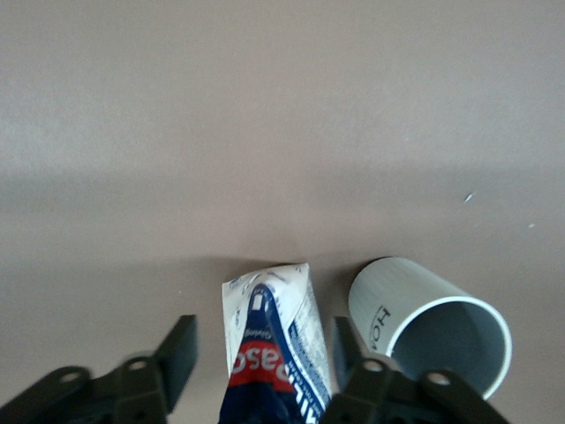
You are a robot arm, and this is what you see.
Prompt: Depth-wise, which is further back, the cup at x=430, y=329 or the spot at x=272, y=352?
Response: The cup.

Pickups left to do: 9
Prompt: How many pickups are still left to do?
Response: There are 9 pickups left to do.

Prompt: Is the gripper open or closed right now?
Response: The gripper is open.

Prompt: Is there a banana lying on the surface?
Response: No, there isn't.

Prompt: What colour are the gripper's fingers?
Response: Black.

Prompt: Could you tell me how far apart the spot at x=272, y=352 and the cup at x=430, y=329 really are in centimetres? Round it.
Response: 20 cm.

